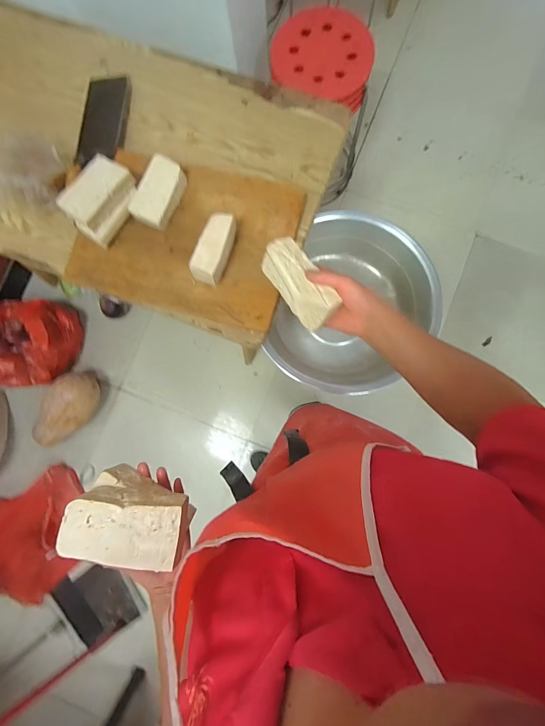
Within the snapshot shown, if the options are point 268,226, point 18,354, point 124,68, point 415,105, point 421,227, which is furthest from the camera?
point 421,227

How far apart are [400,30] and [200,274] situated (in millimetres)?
1829

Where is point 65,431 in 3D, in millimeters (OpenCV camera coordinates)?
(-905, 299, 1460)

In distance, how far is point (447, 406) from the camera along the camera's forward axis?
0.418 meters

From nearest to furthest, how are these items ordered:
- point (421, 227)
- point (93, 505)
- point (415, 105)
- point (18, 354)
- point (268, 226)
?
1. point (93, 505)
2. point (268, 226)
3. point (18, 354)
4. point (415, 105)
5. point (421, 227)

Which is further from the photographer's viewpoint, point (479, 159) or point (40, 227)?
point (479, 159)

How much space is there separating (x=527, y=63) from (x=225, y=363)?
171.4 centimetres

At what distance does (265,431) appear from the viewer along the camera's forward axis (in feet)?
4.563

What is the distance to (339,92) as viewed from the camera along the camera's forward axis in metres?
0.978

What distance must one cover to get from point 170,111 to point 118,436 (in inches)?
46.35

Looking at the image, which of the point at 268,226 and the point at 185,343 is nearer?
the point at 268,226

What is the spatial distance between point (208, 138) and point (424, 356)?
2.298ft

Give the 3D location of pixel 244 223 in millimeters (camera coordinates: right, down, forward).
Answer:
(-60, -303, 723)

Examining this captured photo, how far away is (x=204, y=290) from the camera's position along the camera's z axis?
0.707m

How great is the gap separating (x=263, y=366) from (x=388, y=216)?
1.043 meters

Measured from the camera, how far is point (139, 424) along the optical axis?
1.399 metres

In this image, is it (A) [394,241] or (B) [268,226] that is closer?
(B) [268,226]

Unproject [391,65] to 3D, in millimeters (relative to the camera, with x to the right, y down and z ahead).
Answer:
(560, -1399, 1571)

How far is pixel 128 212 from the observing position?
2.350ft

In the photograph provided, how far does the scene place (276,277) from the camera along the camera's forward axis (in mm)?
521

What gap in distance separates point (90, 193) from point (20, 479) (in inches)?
49.09

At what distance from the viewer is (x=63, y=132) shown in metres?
0.777

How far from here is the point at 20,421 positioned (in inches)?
53.12
